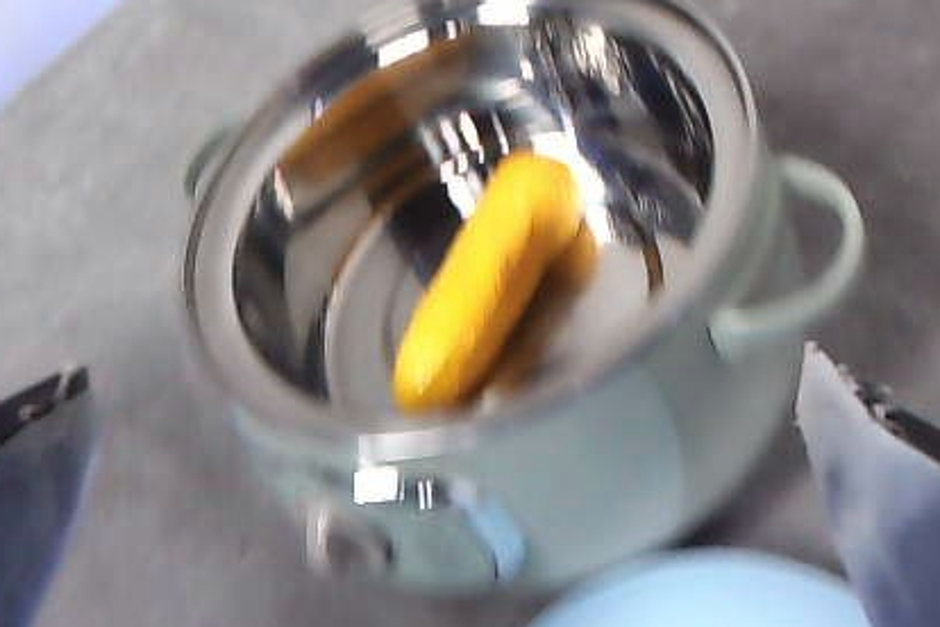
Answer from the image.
Query: To place a caption next to the steamer located at (625, 437) inside the gap between the steamer located at (625, 437) and the gripper, should it sit to the left or right of the steamer located at (625, 437)?
Result: left
Query: If this image were a map with north pointing down, which of the steamer located at (625, 437) or the yellow-orange corn located at (487, 280) would lie further north?
Result: the steamer
